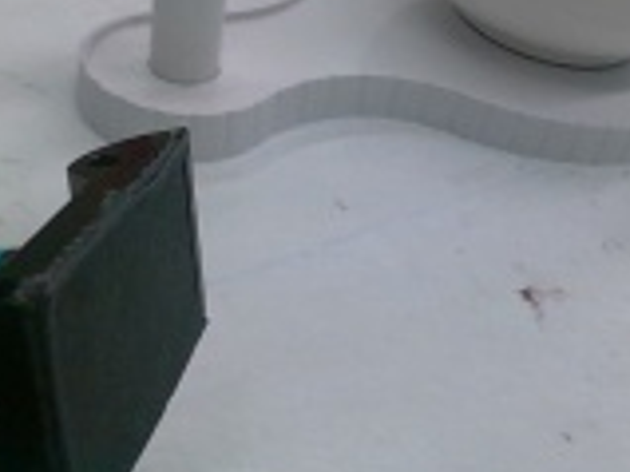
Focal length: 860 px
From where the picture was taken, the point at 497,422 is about 19.4 cm away.
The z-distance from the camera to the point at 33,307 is 7.0 cm.
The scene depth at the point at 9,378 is 7.2 cm.
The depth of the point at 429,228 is 24.2 cm.
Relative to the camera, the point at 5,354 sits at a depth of 7.1 cm.
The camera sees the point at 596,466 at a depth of 18.9 cm.
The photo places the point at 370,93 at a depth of 27.4 cm.
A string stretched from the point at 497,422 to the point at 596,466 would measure 2.4 cm.
